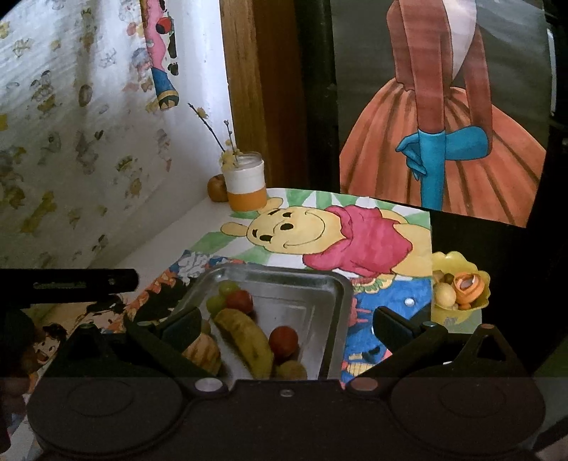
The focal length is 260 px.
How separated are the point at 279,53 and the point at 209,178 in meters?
0.353

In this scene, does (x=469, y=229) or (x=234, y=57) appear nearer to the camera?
(x=234, y=57)

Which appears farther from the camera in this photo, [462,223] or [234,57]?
[462,223]

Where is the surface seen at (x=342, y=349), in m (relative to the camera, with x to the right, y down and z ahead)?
(0.053, 0.100, 0.236)

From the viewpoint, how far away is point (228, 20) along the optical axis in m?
0.402

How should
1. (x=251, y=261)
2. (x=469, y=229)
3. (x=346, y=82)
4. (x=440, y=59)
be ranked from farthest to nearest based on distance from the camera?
1. (x=469, y=229)
2. (x=346, y=82)
3. (x=440, y=59)
4. (x=251, y=261)

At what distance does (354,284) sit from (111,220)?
15.52 inches

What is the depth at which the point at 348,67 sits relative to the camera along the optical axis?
1.833 feet

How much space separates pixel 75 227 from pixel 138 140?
7.23 inches

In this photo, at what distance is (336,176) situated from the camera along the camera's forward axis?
2.488 feet

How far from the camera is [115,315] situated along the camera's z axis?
1.028ft

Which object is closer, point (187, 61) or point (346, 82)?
point (187, 61)

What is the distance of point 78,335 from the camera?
6.4cm

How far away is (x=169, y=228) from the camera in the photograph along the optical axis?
1.661 feet

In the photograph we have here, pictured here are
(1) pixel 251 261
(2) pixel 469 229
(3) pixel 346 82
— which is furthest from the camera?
(2) pixel 469 229

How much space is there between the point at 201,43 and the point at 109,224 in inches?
17.57

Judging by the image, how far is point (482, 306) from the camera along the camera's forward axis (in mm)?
451

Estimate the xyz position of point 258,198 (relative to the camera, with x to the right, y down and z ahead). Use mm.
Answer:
(-57, -91, 521)

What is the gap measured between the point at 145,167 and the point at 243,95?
256mm

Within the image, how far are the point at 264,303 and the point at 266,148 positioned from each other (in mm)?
373

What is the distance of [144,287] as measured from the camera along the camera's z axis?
362 mm

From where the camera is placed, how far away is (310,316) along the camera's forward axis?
0.292 metres

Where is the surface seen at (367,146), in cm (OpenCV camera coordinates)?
(21.8, -26.5, 66.5)
